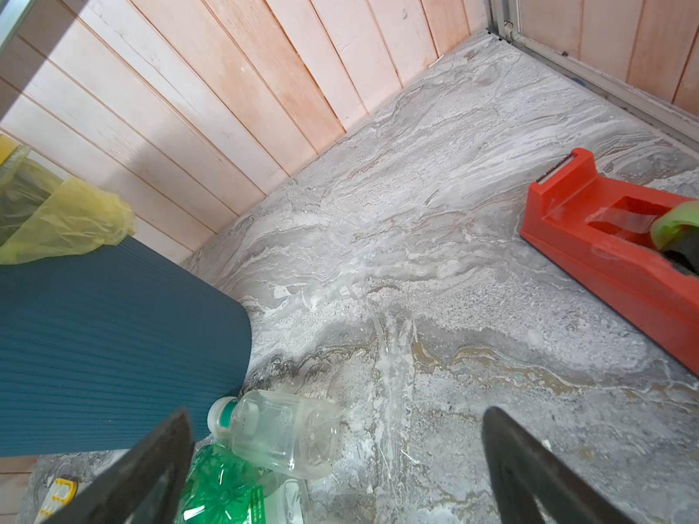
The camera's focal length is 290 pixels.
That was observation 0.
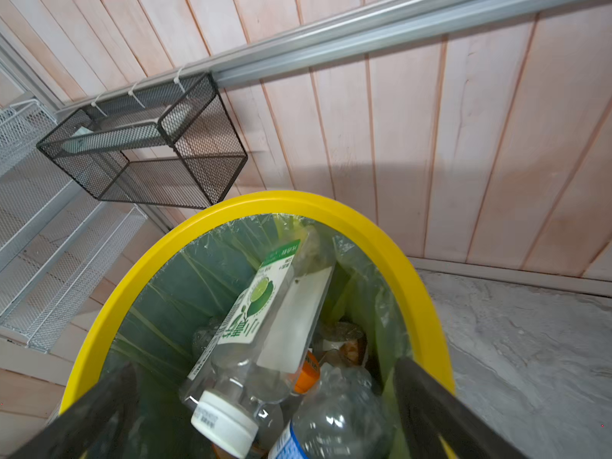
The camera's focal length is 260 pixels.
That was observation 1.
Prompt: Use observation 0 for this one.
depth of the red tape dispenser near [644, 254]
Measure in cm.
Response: 18 cm

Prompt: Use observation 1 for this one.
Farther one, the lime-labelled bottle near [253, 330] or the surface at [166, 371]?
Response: The surface at [166, 371]

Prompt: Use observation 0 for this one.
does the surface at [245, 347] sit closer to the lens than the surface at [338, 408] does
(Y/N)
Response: N

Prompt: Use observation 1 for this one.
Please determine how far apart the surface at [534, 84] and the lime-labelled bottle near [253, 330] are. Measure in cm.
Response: 35 cm

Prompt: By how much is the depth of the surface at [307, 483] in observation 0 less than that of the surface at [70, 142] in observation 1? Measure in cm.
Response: 6 cm

